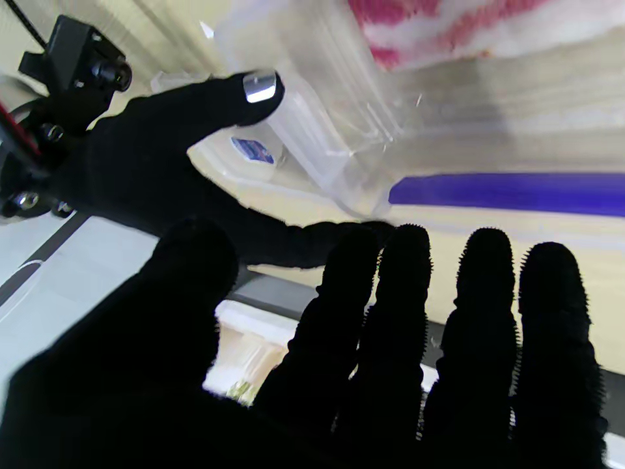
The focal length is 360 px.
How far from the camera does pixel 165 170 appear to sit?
166mm

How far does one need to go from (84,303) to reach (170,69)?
2.880 feet

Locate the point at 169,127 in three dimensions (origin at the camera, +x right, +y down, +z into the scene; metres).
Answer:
(-0.062, -0.047, 0.159)

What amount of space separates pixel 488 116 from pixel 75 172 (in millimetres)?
210

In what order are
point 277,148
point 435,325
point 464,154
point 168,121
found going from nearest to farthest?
point 168,121, point 464,154, point 277,148, point 435,325

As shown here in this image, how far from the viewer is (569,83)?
15.2 cm

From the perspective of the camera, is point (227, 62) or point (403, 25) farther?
point (227, 62)

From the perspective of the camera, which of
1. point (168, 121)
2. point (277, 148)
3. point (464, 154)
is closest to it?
point (168, 121)

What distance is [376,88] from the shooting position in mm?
215

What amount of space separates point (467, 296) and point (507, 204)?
0.423 feet

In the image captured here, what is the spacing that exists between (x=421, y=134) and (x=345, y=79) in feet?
0.195

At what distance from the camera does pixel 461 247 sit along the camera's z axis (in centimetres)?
29.3

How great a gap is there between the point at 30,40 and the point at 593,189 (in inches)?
22.38

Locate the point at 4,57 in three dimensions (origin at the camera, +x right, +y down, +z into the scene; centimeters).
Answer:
(-42.3, -24.2, 51.5)

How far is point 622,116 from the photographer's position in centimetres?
15.1

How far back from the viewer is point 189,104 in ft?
0.515

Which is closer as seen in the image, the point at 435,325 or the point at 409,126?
the point at 409,126

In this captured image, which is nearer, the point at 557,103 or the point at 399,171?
the point at 557,103

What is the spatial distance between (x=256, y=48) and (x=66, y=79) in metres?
0.112

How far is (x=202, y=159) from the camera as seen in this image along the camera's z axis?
428 millimetres

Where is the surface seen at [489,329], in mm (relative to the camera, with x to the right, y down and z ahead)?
(52, 28, 100)

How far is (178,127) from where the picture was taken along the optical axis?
0.524 ft

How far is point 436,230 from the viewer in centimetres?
29.4
